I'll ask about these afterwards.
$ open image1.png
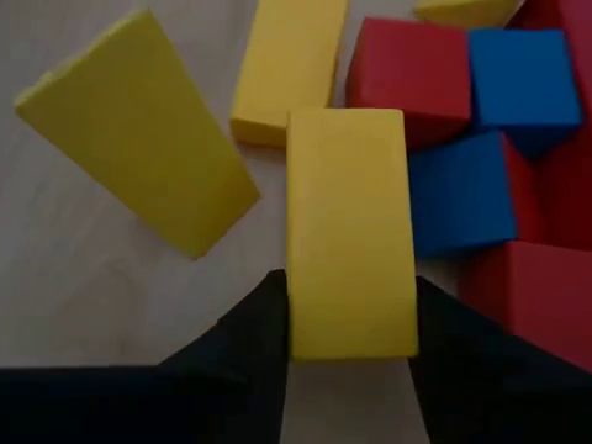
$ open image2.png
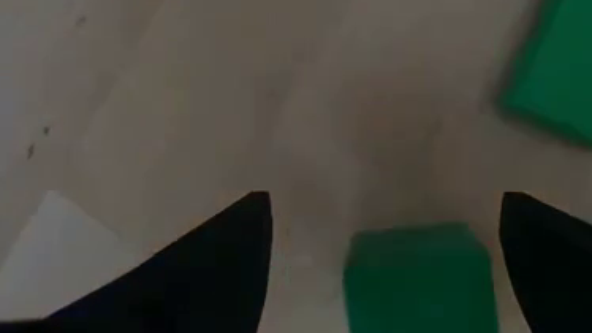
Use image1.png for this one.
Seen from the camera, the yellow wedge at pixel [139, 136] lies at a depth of 8.6 cm.
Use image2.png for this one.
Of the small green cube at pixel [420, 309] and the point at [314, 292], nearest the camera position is the small green cube at pixel [420, 309].
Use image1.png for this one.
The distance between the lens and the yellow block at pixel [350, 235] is 9.3 cm.
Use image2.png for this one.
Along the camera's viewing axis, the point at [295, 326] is 13.7 cm out.
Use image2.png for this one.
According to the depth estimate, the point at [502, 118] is 12.3 cm from the camera.
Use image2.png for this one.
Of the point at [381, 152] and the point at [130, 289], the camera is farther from the point at [381, 152].
